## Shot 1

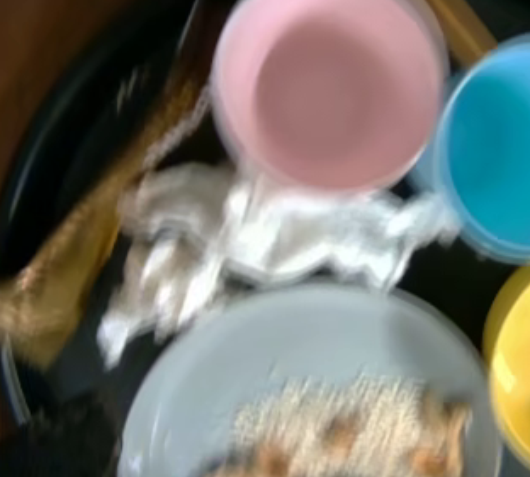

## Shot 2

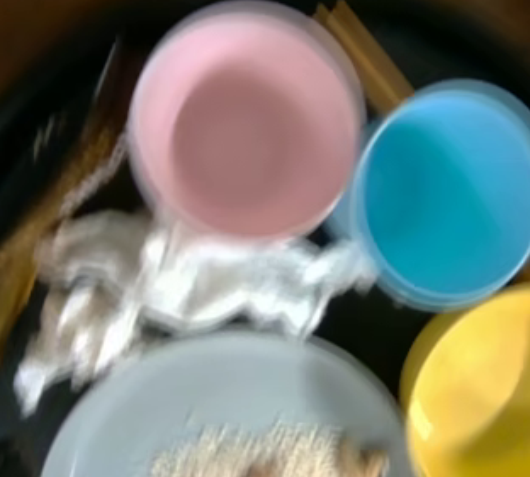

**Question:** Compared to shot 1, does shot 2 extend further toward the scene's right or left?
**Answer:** Right

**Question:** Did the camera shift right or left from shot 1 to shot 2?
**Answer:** Right

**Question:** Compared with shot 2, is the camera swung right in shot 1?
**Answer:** No

